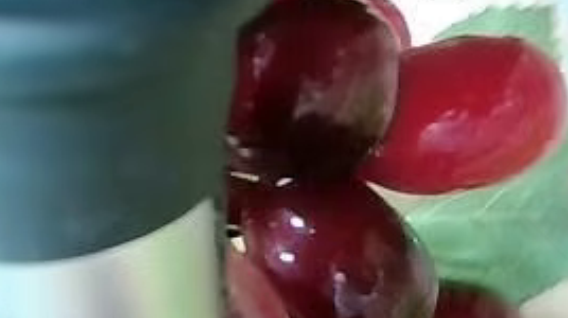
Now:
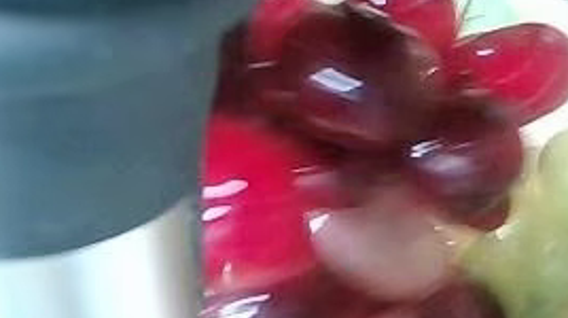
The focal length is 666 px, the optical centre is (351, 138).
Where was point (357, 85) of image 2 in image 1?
moved
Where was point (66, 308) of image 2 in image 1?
on the gripper
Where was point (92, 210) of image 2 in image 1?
on the gripper
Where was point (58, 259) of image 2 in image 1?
on the gripper
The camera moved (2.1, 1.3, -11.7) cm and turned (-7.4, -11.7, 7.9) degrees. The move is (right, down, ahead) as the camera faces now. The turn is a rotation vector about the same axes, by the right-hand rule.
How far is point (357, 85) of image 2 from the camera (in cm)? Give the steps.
Same point in image 1: it moved, so can't triangulate
Estimated depth ≈ 10.9 cm
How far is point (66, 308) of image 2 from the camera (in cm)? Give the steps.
Same point in image 1: it moves with the camera, so can't triangulate
Estimated depth ≈ 7.0 cm
